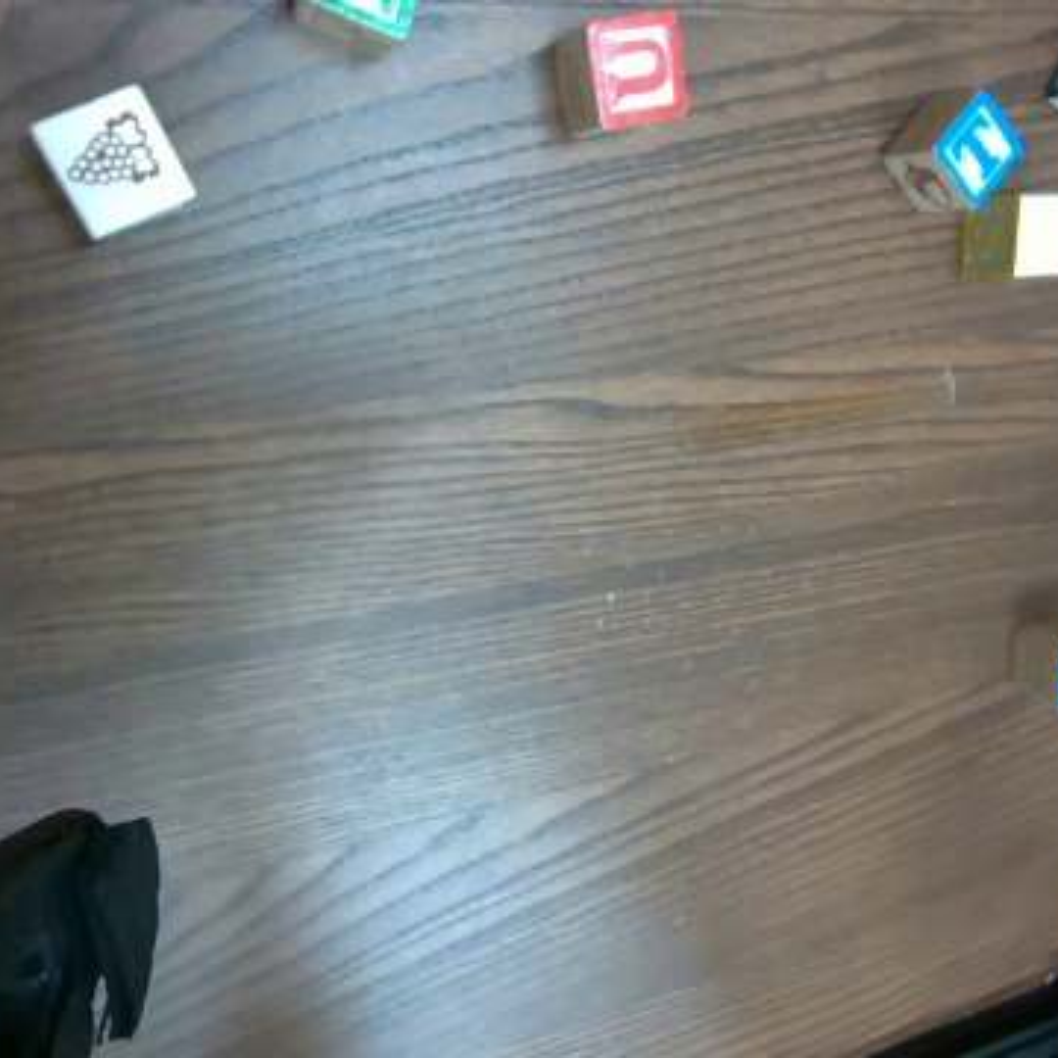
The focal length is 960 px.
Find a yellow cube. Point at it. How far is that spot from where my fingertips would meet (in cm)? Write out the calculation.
Where the fingertips would meet: at (570, 868), depth ≈ 9.5 cm
Yellow cube: at (1027, 224), depth ≈ 35.7 cm
Forward = object depth - fingertip depth = 35.7 - 9.5 = 26.2 cm
Right of the fingertips ≈ 16.9 cm
Down from the fingertips ≈ -14.9 cm
Total distance = √(forward² + right² + down²) = √(26.2² + 16.9² + (-14.9)²) = 34.6 cm
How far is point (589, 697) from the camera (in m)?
0.380
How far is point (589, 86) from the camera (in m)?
0.293
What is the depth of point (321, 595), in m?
0.331
